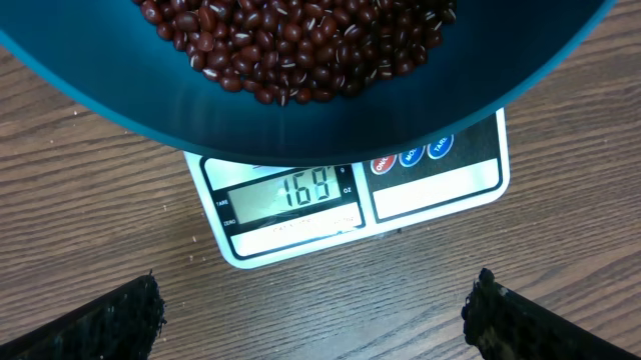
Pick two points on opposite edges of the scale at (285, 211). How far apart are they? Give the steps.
Real size ≈ 15.3 cm
Opposite edges: (205, 212), (508, 170)
Size in the image = √((508 - 205)² + (212 - 170)²) = 306 px
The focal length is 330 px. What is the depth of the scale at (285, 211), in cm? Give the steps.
Distance from the camera = focal length · real size / size in the image = 330 · 15.3 / 306 = 16.5 cm
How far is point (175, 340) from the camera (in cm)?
18.4
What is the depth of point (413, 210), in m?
0.166
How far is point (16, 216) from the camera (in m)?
0.170
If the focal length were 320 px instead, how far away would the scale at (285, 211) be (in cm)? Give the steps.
Distance from the camera = focal length · real size / size in the image = 320 · 15.3 / 306 = 16.0 cm
